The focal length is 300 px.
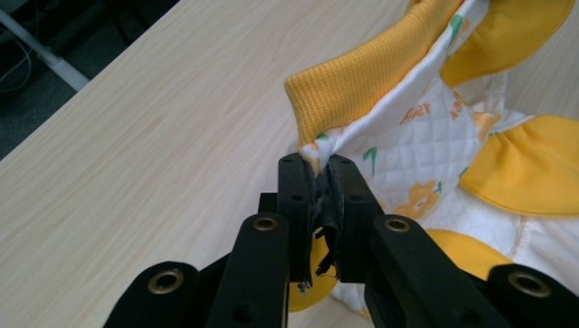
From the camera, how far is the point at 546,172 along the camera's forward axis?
0.203m

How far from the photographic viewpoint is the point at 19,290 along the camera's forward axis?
0.234 metres

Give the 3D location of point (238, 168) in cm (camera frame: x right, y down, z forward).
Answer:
(-4.4, 0.4, 25.1)

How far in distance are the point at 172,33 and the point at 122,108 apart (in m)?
0.110

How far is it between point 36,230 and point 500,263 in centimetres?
36.0

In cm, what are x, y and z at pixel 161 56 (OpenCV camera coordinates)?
(-14.3, -12.0, 33.0)

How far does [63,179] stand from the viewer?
0.275 meters

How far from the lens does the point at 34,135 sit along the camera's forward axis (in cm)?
30.5

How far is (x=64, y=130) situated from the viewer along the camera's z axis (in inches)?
11.93

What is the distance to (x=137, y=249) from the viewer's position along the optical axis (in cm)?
23.4

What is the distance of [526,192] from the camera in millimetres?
200

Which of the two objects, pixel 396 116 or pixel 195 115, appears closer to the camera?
pixel 396 116

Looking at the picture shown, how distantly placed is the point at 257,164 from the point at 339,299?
0.121m

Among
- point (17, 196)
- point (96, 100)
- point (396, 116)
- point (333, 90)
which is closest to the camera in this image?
point (333, 90)

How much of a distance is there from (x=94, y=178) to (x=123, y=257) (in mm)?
86

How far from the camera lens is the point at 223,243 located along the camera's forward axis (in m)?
0.225

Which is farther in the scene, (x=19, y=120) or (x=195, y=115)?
(x=19, y=120)
